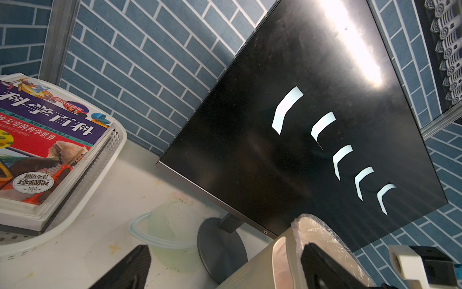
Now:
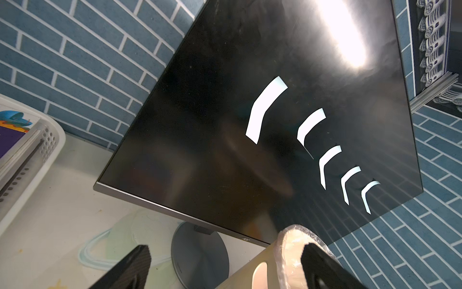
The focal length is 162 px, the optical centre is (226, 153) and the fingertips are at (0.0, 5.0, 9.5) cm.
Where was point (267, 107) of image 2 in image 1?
[287, 109]
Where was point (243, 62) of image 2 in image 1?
[270, 76]
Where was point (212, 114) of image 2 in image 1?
[246, 113]
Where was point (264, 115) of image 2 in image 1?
[284, 116]
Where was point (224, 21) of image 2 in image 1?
[259, 51]
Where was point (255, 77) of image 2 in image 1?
[279, 87]
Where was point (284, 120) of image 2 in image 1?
[300, 120]
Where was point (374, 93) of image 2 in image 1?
[376, 100]
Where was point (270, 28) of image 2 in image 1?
[290, 54]
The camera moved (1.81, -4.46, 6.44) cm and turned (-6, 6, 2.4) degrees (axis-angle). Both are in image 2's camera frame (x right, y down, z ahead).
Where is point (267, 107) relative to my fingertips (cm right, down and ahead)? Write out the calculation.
In image 1: (287, 109)
Lens distortion: small
With the camera's turn undone = (287, 109) rotated by (6, -6, -2.4) degrees = (268, 90)
Disparity in y = 90 - 107 = -17 px
Pixels from centre = 90 - 153 = -63 px
Depth = (focal length · move down - pixels from centre · move ahead) / disparity = (162 · (-4.46) - (-63) · 6.44) / (-17) = (-722.52 - (-405.72)) / (-17) = -316.8 / (-17) = 18.6 cm
Right of the camera ≈ 4.7 cm
Down from the camera ≈ -5.0 cm
Offset = (right, down, depth) - fingertips = (4.7, -5.0, 18.6) - (0.0, 5.0, 9.5) = (4.7, -10.0, 9.1) cm
Would the fingertips close on that exact spot? no
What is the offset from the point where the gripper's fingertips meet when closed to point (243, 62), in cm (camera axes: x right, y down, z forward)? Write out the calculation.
In image 1: (270, 76)
Lens distortion: small
With the camera's turn undone = (270, 76) rotated by (6, -6, -2.4) degrees = (251, 55)
Disparity in x = 251 - 243 = 8 px, too small to triangulate
Depth by eye ≈ 16.1 cm
Right of the camera ≈ 1.7 cm
Down from the camera ≈ -8.6 cm
Offset = (right, down, depth) - fingertips = (1.7, -8.6, 16.1) - (0.0, 5.0, 9.5) = (1.7, -13.6, 6.6) cm
Would the fingertips close on that exact spot? no
